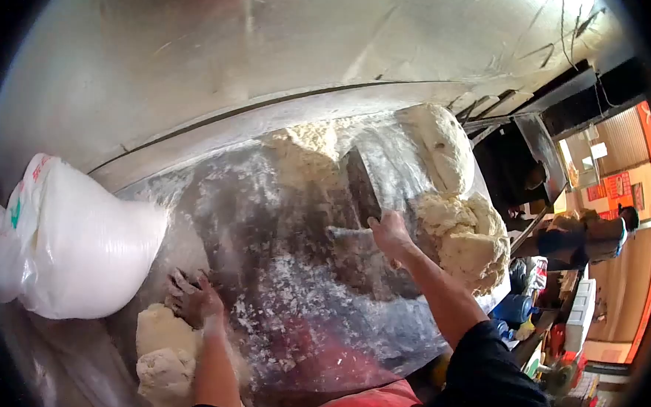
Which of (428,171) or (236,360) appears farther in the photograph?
(428,171)

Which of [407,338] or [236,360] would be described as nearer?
[236,360]

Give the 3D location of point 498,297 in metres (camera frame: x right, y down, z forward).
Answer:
(0.646, 0.342, 0.610)

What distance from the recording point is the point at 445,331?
0.315m

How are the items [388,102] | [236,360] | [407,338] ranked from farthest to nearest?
[388,102]
[407,338]
[236,360]

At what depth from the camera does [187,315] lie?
1.325 feet

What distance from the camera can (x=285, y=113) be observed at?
1.500ft

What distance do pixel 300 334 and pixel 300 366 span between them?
9.5 cm

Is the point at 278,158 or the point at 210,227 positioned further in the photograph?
the point at 278,158

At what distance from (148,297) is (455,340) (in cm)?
69.0

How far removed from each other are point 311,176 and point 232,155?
0.689 ft

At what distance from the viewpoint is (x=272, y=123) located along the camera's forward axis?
1.607 ft

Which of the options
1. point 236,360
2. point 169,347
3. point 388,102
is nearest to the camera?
point 169,347

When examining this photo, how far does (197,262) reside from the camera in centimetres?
46.9

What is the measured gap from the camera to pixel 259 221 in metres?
0.520

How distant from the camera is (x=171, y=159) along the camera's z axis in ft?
1.573

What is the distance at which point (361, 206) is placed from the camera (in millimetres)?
540

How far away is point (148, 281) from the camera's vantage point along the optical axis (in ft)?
1.377

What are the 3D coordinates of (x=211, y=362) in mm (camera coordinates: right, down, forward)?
(-220, 303, 316)

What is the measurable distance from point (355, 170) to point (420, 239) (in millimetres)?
288

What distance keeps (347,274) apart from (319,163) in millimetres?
285

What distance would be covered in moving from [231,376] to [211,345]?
8.1 cm

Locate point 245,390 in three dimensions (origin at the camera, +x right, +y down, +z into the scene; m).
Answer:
(-0.207, 0.479, 0.412)
